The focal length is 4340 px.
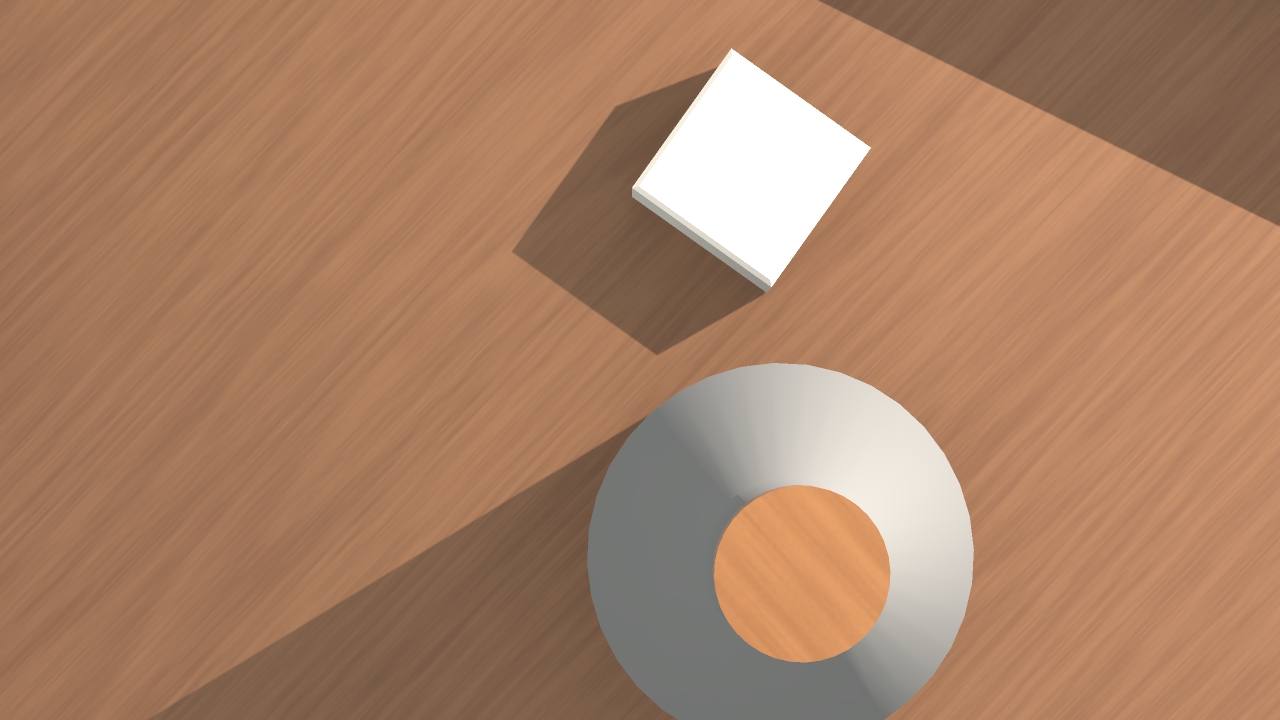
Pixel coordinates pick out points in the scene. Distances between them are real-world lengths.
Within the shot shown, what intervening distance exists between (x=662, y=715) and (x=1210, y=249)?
0.17 meters

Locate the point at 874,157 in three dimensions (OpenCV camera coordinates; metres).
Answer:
(0.056, -0.049, 1.041)

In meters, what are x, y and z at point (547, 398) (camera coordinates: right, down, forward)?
(-0.022, 0.009, 1.040)

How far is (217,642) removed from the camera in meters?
1.04

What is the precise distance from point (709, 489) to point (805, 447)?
2.0cm

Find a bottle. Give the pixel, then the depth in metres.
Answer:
(780, 550), 0.738 metres

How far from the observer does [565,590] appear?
1039mm

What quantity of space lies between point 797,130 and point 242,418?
0.500ft

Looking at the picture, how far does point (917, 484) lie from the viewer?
2.735 ft

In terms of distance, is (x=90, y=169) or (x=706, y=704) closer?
(x=706, y=704)

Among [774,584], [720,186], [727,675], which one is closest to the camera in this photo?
[774,584]

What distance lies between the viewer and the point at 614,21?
1.04 meters

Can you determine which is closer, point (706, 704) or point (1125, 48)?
point (706, 704)

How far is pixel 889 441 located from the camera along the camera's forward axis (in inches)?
32.92

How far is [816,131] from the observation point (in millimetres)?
1001

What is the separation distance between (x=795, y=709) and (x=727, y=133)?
20.8cm

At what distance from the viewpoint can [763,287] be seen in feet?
3.37

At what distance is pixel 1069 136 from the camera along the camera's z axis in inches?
40.98
